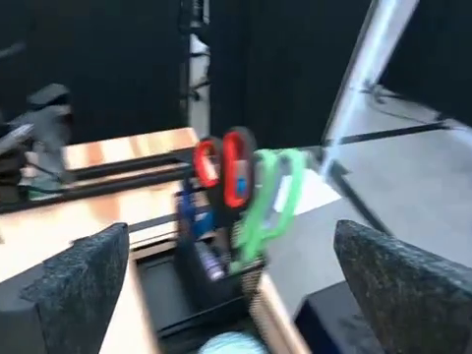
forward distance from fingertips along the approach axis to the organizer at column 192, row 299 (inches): 11.9
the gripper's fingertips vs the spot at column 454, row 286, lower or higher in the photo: higher
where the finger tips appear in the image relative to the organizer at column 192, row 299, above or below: above
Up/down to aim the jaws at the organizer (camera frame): down
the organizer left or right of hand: left
